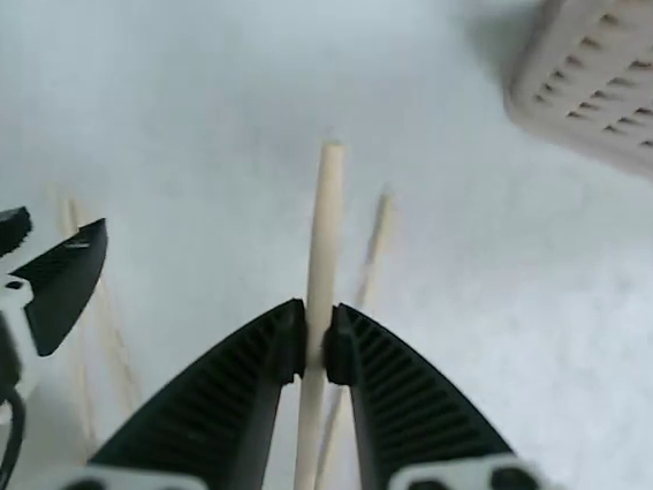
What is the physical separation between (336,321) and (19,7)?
0.299 metres

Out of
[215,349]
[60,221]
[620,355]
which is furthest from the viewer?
[60,221]

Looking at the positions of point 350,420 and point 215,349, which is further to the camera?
point 350,420

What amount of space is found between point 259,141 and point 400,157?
0.244 feet

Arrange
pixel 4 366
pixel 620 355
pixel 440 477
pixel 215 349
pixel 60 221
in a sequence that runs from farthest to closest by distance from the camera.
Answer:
pixel 60 221 > pixel 620 355 > pixel 4 366 > pixel 215 349 > pixel 440 477

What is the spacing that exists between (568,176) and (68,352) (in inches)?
10.97

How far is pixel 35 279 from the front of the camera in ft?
0.582

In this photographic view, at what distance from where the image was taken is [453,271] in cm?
25.8

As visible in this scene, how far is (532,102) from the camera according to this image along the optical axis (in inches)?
9.22

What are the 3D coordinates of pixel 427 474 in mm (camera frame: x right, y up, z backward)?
(15, -34, -78)

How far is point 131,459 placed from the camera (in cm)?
8.1

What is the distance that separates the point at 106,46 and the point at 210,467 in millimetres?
280

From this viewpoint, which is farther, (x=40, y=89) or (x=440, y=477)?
(x=40, y=89)

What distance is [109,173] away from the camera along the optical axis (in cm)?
29.2

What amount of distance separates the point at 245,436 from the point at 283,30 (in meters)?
0.239

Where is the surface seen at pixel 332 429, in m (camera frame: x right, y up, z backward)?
(0.003, -0.095, -0.269)

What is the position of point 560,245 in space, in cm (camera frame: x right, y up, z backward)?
(11.1, 0.0, -24.9)

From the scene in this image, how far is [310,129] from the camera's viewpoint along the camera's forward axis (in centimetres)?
27.1

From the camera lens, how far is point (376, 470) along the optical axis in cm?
8.3

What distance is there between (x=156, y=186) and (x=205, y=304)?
0.070 meters

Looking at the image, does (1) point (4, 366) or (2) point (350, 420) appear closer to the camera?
(1) point (4, 366)

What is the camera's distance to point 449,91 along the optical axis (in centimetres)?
25.9

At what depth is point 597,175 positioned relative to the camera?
0.245 meters
